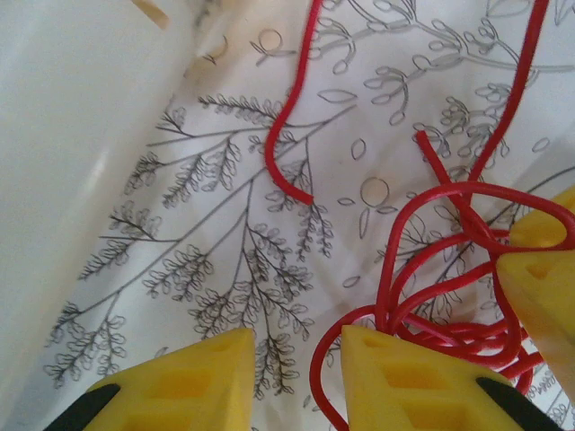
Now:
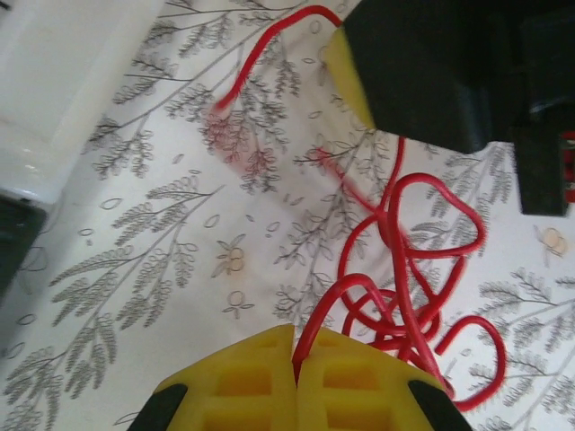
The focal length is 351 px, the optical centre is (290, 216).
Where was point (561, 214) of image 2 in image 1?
moved
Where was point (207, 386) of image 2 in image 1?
on the gripper
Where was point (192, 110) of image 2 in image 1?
[180, 285]
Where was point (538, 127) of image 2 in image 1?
moved
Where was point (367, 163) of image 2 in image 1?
hidden
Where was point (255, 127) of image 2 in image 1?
[267, 304]
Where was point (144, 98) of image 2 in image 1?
[114, 269]
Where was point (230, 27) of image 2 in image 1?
[236, 157]
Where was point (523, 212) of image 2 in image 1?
moved
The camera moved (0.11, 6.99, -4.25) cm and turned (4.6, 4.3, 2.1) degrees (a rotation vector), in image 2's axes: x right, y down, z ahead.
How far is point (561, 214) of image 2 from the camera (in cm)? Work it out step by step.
Same point in image 1: it moved, so can't triangulate
Estimated depth ~ 7.7 cm
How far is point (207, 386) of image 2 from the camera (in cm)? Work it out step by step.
Same point in image 1: it moves with the camera, so can't triangulate
Estimated depth ~ 6.5 cm
